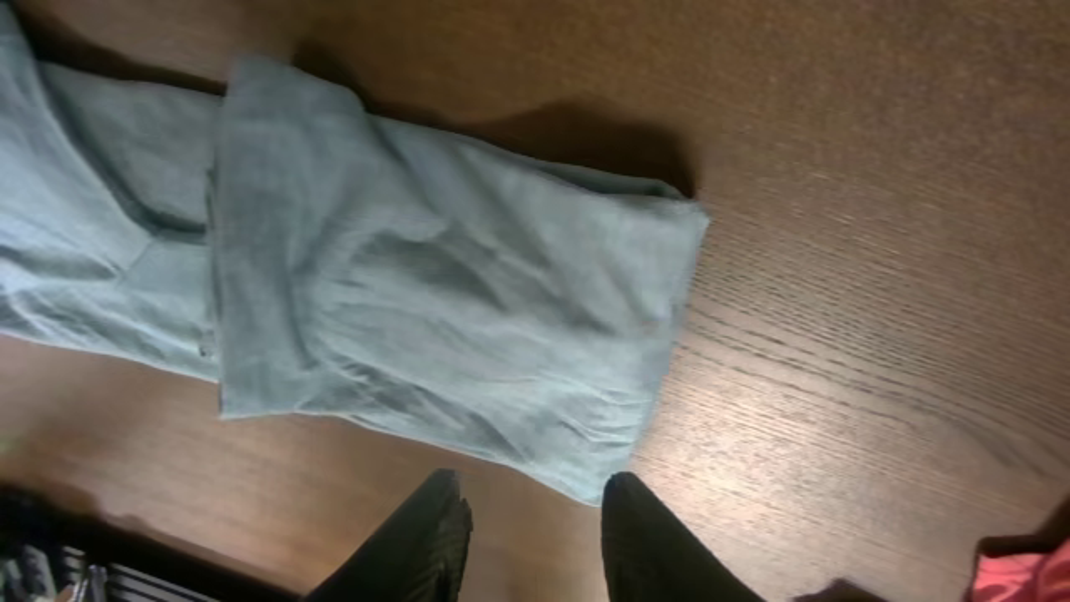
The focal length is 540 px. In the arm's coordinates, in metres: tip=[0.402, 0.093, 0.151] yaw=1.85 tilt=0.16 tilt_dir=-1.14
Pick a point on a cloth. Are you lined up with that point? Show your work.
Cloth: at (1024, 577)
Where the gripper would land: (588, 235)
Offset right in the picture ≈ 0.225 m
Offset up in the picture ≈ -0.170 m
Picture right, in the arm's axes = (cos(yaw), sin(yaw)) = (cos(1.85), sin(1.85)) = (-0.276, 0.961)
Picture up, in the arm's axes = (-sin(yaw), cos(yaw)) = (-0.961, -0.276)
Move = offset right × picture right + offset up × picture up = 0.225 × (-0.276, 0.961) + (-0.170) × (-0.961, -0.276) = (0.101, 0.263) m
Goal = tip + move = (0.402, 0.093) + (0.101, 0.263) = (0.503, 0.356) m
Length of the move = √(0.101² + 0.263²) = 0.282 m
Lined up (within 0.02 m)? 0.282 ≥ 0.02, so no
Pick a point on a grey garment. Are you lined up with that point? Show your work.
Grey garment: at (452, 281)
Where the gripper would land: (588, 235)
Offset right in the picture ≈ -0.058 m
Offset up in the picture ≈ -0.024 m
Picture right, in the arm's axes = (cos(yaw), sin(yaw)) = (cos(1.85), sin(1.85)) = (-0.276, 0.961)
Picture up, in the arm's axes = (-sin(yaw), cos(yaw)) = (-0.961, -0.276)
Move = offset right × picture right + offset up × picture up = -0.058 × (-0.276, 0.961) + (-0.024) × (-0.961, -0.276) = (0.039, -0.049) m
Goal = tip + move = (0.402, 0.093) + (0.039, -0.049) = (0.441, 0.044) m
Length of the move = √(0.039² + (-0.049)²) = 0.063 m
Lined up (within 0.02 m)? 0.063 ≥ 0.02, so no
